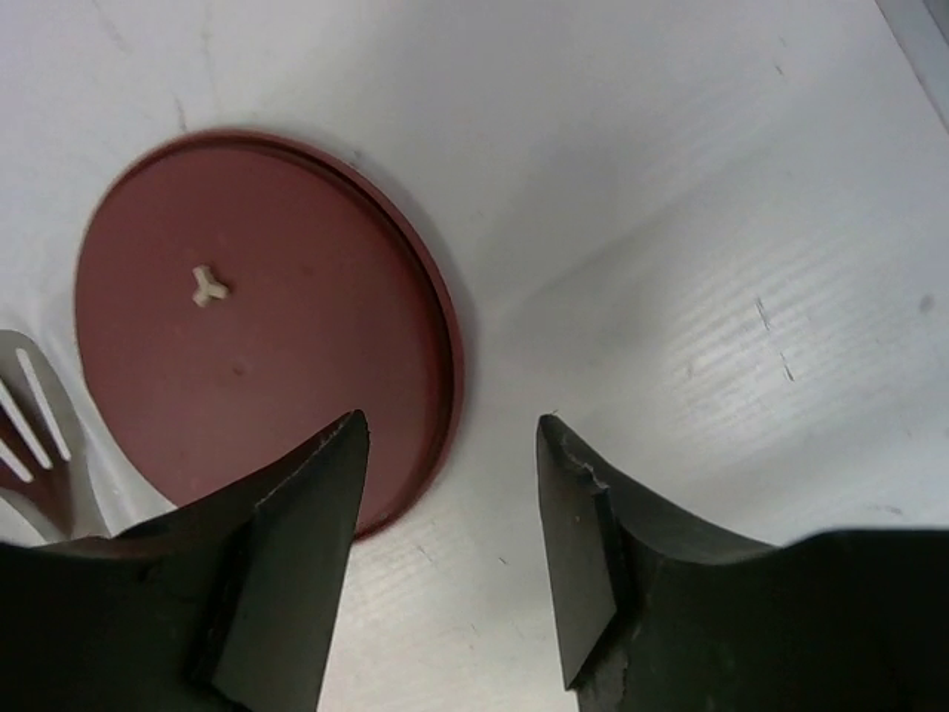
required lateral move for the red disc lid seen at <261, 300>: left
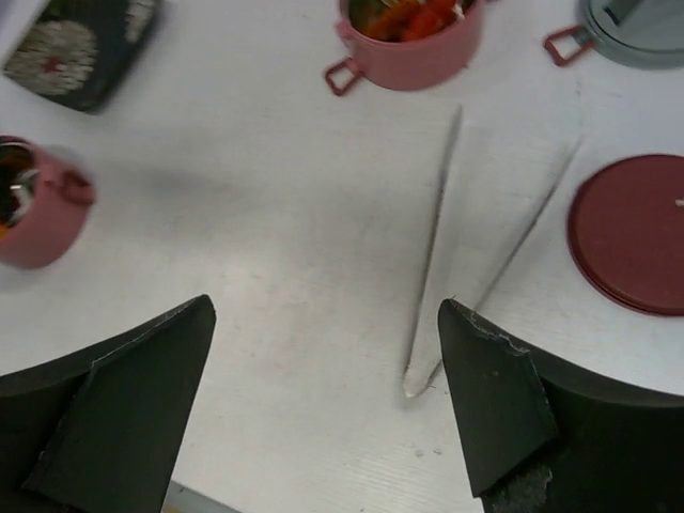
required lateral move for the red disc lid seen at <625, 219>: right
